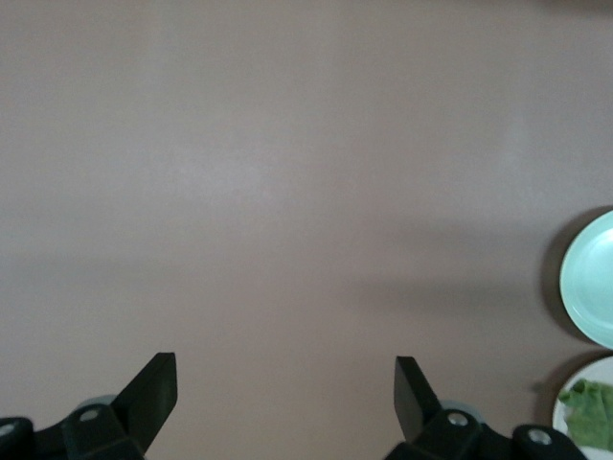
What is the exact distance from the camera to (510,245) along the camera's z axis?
510 millimetres

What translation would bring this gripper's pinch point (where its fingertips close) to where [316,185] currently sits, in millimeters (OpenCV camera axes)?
(20, -131, 358)

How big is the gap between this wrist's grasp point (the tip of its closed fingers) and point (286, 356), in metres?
0.40

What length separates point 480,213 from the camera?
1.671 feet

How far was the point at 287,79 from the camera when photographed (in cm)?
51.3

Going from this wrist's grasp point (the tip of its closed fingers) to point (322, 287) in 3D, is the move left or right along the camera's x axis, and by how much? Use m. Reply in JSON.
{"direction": "right", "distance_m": 0.029}

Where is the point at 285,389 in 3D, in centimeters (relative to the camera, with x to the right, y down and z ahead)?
(-3.5, 23.0, 54.7)

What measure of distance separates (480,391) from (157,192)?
0.55 metres

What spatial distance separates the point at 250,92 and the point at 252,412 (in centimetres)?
46.6

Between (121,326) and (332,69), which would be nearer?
(332,69)

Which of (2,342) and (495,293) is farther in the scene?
(2,342)

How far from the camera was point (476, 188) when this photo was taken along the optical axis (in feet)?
1.66

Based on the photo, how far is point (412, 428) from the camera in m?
0.12

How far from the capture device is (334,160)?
0.52m

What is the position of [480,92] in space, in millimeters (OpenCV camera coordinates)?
(230, -191, 497)

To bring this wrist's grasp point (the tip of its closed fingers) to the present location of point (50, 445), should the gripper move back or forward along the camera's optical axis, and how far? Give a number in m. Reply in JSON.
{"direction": "back", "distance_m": 0.065}

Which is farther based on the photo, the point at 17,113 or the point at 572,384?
the point at 17,113

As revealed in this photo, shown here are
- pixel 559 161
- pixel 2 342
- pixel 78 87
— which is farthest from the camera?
pixel 2 342

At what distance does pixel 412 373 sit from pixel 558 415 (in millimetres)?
529

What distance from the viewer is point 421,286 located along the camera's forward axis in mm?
523

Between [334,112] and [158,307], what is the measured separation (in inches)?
15.00

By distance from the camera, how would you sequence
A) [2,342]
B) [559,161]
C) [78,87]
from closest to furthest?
1. [559,161]
2. [78,87]
3. [2,342]

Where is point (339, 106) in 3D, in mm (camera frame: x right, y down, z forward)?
(41, -175, 511)

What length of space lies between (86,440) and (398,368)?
0.10 m

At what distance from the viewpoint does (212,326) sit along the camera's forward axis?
547 mm

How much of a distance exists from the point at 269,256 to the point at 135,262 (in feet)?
0.66

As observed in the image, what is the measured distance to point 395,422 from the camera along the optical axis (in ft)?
1.77
